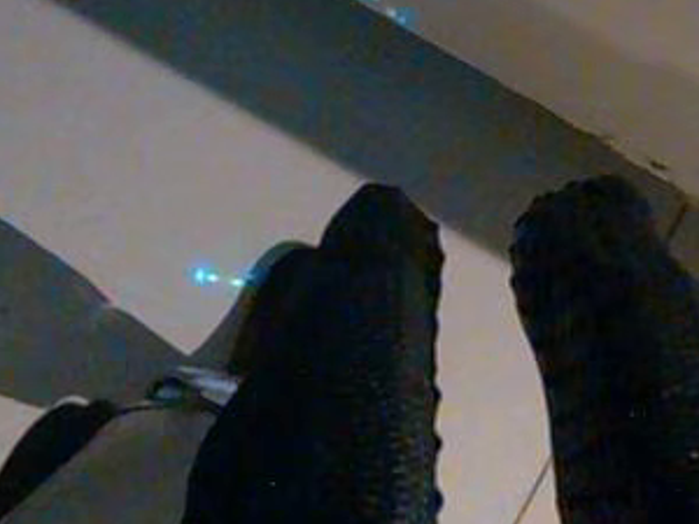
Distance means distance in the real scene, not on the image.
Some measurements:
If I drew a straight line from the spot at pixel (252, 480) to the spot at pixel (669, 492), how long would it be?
1.1 inches
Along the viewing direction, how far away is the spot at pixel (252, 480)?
2.5 inches
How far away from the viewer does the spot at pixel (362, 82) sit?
23.9 inches
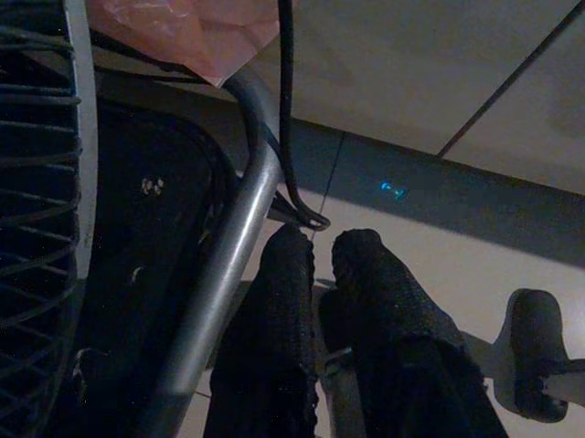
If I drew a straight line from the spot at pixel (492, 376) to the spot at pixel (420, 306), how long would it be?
24.0 inches
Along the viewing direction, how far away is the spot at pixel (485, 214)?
23.7 inches
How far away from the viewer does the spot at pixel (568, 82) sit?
13.0 inches
